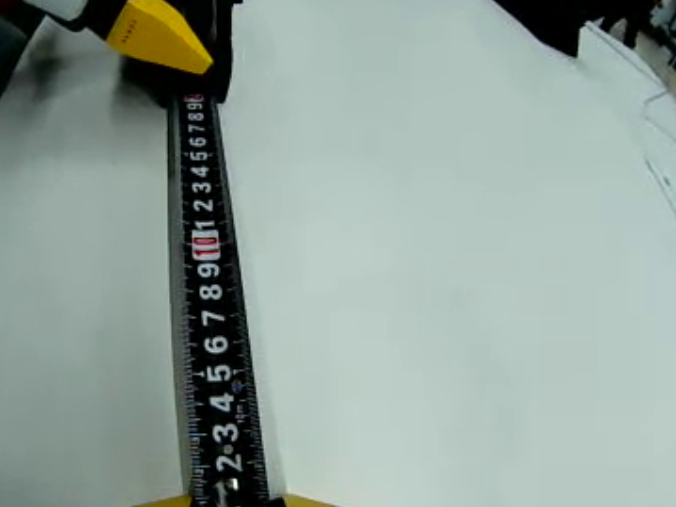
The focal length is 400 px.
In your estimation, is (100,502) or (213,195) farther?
(213,195)

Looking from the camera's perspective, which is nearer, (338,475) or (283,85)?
(338,475)

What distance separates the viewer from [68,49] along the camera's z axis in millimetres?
216

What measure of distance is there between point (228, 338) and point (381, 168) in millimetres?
123

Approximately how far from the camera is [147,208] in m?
0.160

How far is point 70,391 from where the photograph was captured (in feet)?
0.377

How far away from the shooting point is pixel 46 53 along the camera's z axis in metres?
0.211

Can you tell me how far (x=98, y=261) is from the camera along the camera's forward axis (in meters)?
0.143

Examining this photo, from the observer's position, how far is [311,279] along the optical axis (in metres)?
0.161

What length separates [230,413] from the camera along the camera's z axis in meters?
0.108

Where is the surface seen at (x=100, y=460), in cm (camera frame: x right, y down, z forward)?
(-7.9, 7.2, 10.6)

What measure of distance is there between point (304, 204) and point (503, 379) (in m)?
0.119

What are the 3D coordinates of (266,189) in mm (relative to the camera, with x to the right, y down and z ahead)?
(-32, -29, 179)

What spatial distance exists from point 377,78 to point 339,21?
0.261 ft

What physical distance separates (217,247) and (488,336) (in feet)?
0.403

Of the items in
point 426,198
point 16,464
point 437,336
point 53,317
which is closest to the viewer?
point 16,464

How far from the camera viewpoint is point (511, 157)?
240mm

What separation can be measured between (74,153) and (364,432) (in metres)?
0.190

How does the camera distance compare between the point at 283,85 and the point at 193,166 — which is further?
the point at 283,85

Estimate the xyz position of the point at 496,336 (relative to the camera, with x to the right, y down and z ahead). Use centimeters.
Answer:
(7.4, 3.5, 17.1)

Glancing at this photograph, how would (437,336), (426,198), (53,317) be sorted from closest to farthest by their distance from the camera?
(53,317) < (437,336) < (426,198)

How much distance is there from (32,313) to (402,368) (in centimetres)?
15.2

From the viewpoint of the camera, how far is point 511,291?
18.6 cm
